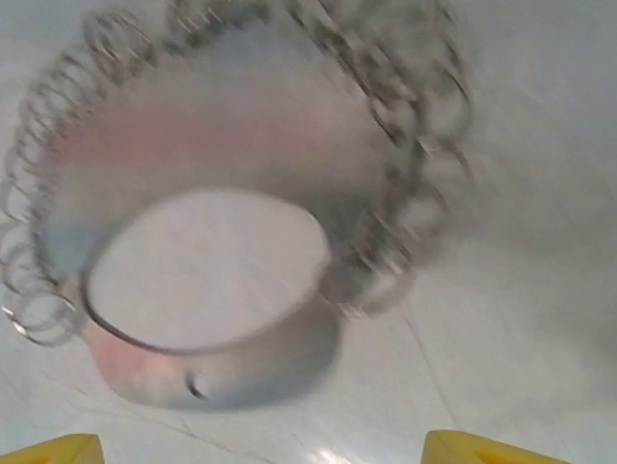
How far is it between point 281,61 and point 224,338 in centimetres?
8.3

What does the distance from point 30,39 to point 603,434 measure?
9.73 inches

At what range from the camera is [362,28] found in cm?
14.3

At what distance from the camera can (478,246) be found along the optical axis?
128 mm

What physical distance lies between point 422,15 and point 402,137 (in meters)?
0.028

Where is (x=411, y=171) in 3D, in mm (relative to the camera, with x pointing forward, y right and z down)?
(136, 24, -14)

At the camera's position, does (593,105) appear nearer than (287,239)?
Yes

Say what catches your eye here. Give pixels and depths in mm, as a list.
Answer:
- plate (215, 140): 172 mm

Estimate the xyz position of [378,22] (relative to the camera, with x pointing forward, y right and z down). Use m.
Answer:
(0.141, 0.017, -0.051)

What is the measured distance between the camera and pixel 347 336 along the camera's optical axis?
5.78 inches

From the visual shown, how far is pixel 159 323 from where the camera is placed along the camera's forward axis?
0.619 ft

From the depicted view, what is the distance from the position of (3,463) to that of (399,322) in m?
0.092

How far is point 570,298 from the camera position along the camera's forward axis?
4.63 inches

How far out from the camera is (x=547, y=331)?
12.0 centimetres

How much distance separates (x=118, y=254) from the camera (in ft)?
0.661

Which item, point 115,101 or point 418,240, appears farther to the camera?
point 115,101

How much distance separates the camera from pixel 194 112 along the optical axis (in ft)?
0.581
